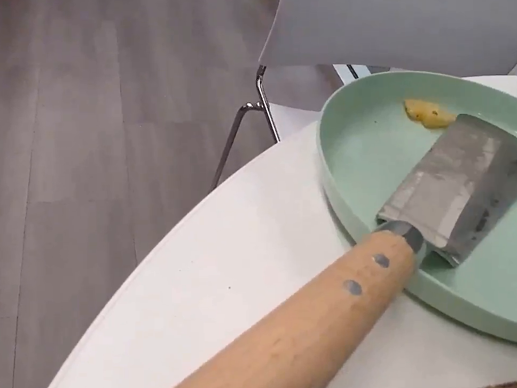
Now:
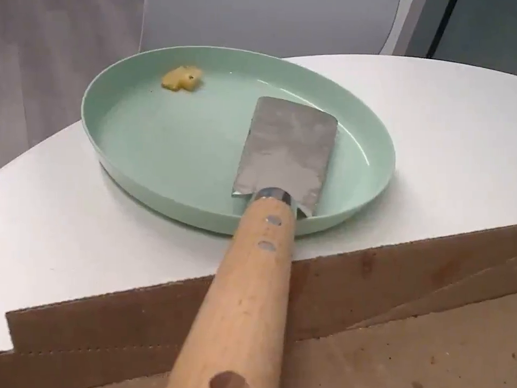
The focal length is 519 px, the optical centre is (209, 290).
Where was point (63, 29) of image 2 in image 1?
[161, 7]
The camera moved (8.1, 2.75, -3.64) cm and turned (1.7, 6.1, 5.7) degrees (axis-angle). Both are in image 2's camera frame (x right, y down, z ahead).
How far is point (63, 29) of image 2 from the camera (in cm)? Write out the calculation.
Same point in image 1: (161, 7)
Lens distortion: too large to triangulate
Depth by eye ≈ 209.3 cm
